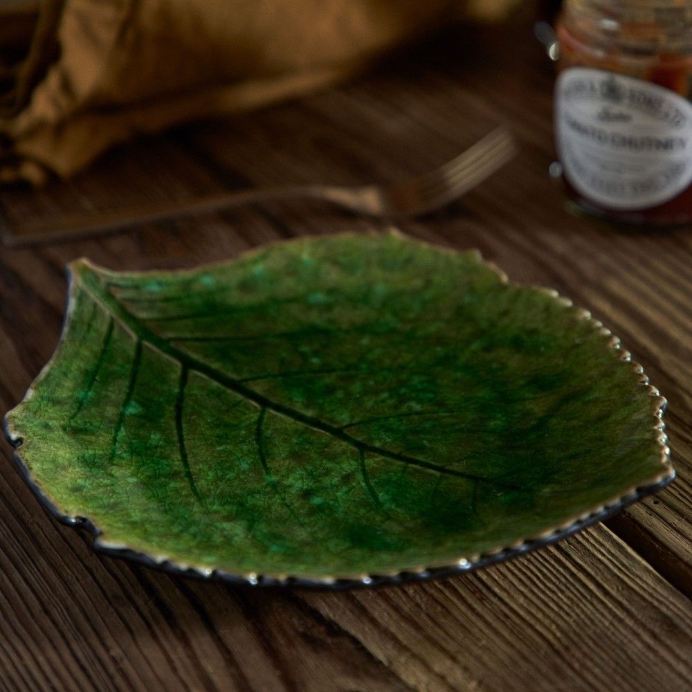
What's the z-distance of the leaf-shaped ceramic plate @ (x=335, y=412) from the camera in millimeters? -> 477mm
